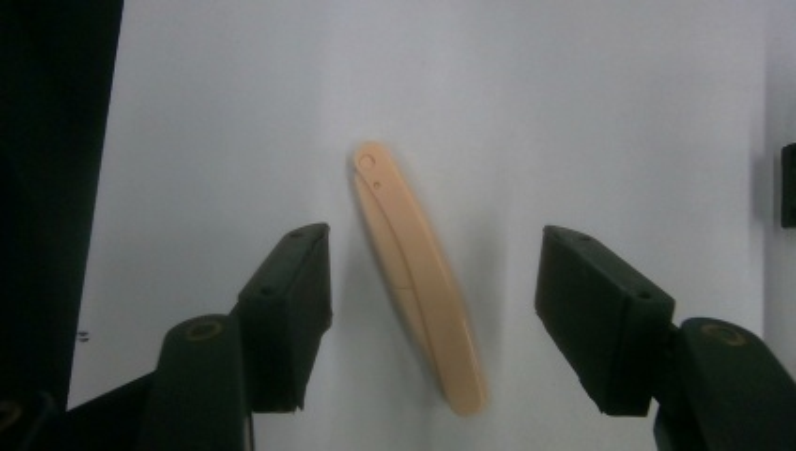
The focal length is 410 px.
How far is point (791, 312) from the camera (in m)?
0.134
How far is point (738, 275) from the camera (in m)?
0.133
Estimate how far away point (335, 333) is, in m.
0.119
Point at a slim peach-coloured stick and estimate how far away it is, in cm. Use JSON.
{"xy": [419, 282], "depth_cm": 11.3}
